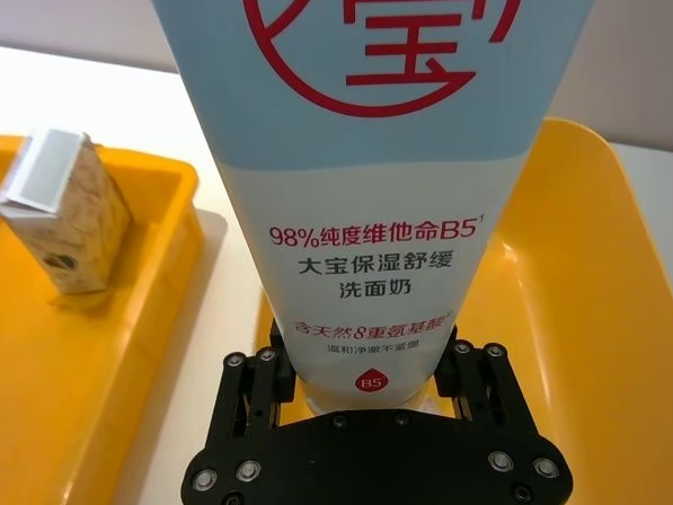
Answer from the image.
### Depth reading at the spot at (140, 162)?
305 mm.

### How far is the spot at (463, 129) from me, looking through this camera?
69 mm.

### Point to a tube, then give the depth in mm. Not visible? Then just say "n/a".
(377, 207), 81 mm

